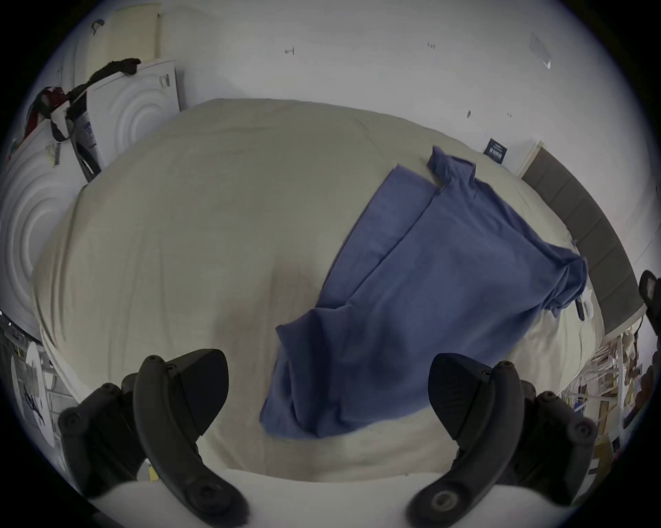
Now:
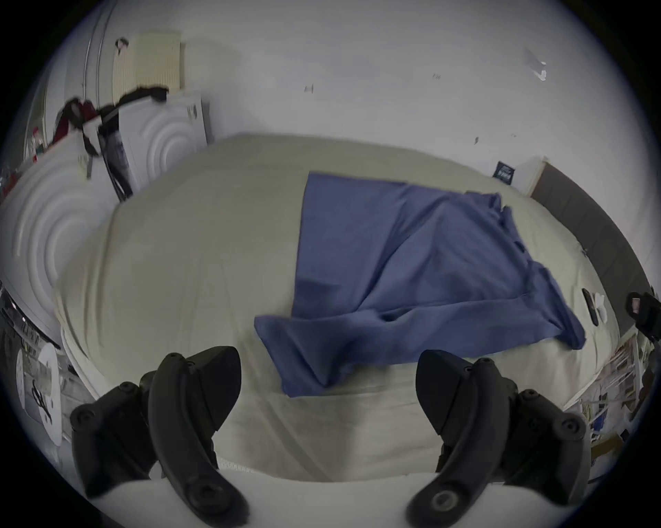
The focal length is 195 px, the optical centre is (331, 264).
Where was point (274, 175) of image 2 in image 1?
[234, 139]
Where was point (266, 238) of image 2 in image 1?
[209, 205]
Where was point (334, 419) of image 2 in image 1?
[259, 420]
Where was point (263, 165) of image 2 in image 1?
[226, 129]
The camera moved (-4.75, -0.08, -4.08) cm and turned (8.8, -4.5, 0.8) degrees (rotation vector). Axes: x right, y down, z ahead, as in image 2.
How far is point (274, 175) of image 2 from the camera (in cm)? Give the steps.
Same point in image 1: (234, 139)
Lens distortion: too large to triangulate
Estimated depth ~ 43.2 cm
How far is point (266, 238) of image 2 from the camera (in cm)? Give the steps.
Same point in image 1: (209, 205)
Lens distortion: too large to triangulate
Estimated depth ~ 28.2 cm
